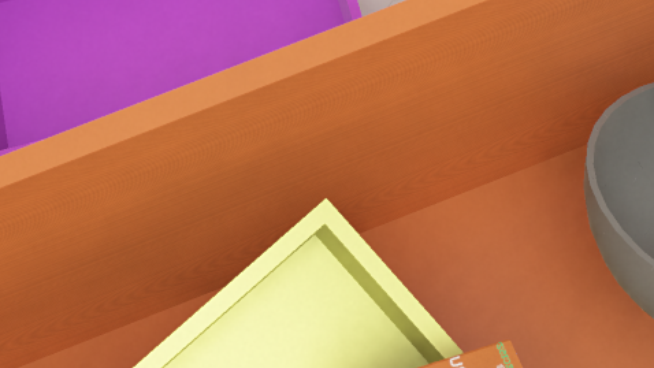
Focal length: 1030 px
Along the viewing direction, how far away is the bin located at (140, 2) in centimetres?
66.7 cm

Work out how far the surface at (255, 237) is from the bin located at (140, 2). [centimetres]
21.0 cm

Tell me the distance between the surface at (49, 223) and the surface at (216, 313). [centimetres]
8.6 cm

What distance separates the surface at (49, 223) from the camera in centimetres?
43.3 cm

